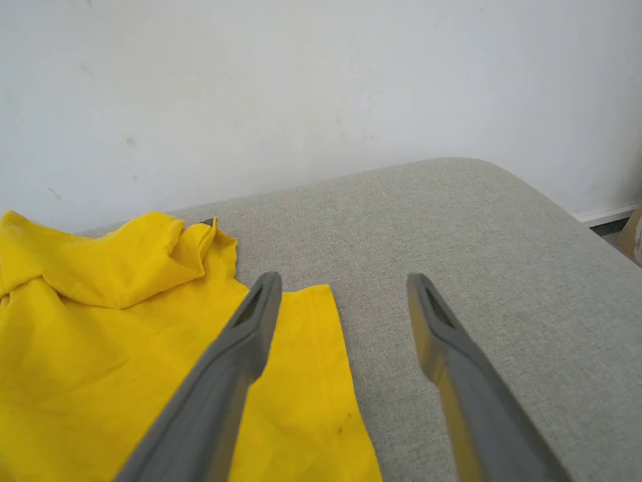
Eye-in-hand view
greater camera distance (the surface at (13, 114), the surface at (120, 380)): the surface at (13, 114)
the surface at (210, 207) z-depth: 35.8 cm
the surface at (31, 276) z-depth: 23.8 cm
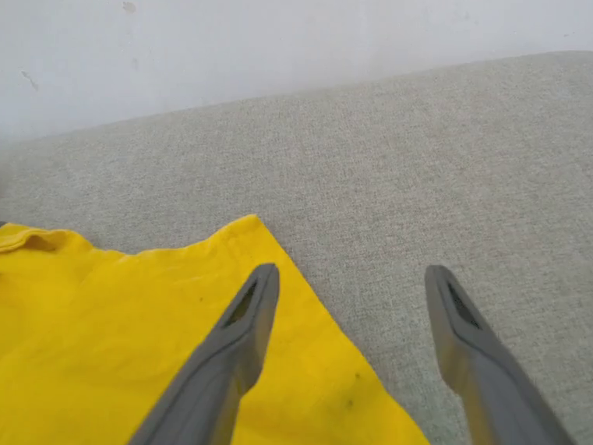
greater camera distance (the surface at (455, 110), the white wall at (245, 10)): the white wall at (245, 10)
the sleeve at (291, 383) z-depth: 12.7 cm
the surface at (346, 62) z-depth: 38.2 cm
